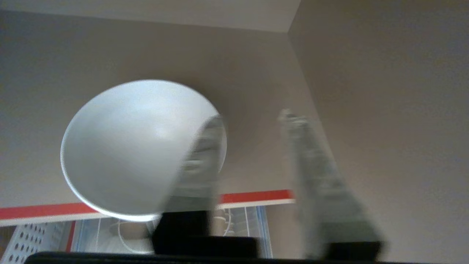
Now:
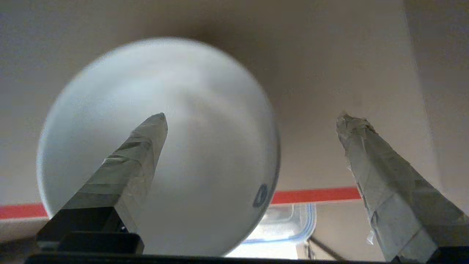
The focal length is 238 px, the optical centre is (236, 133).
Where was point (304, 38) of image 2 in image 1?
[246, 96]
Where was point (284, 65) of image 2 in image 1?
[233, 111]
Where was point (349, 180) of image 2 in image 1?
[283, 185]
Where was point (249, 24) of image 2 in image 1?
[209, 86]
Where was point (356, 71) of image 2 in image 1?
[282, 116]
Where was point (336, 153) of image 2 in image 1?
[273, 167]
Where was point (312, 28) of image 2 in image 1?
[251, 90]
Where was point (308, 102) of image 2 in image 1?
[251, 134]
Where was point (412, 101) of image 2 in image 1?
[319, 133]
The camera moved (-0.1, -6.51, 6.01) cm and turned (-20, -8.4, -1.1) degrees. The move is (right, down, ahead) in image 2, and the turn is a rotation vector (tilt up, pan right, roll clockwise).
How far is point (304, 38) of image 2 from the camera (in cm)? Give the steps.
In image 1: (246, 96)
Lens distortion: small
Without the rotation = (246, 96) rotated by (20, 8.4, 1.1) degrees = (287, 1)
Parallax in y = 1 - 38 = -37 px
Pixels from centre = 1 - 133 = -132 px
Depth = (focal length * move down - pixels from centre * move ahead) / parallax = (238 * (-6.51) - (-132) * 6.01) / (-37) = (-1549.38 - (-793.32)) / (-37) = -756.06 / (-37) = 20.4 cm
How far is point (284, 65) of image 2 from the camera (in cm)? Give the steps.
In image 1: (233, 111)
Lens distortion: small
Without the rotation = (233, 111) rotated by (20, 8.4, 1.1) degrees = (271, 20)
Parallax in y = 20 - 65 = -45 px
Pixels from centre = 20 - 133 = -113 px
Depth = (focal length * move down - pixels from centre * move ahead) / parallax = (238 * (-6.51) - (-113) * 6.01) / (-45) = (-1549.38 - (-679.13)) / (-45) = -870.25 / (-45) = 19.3 cm
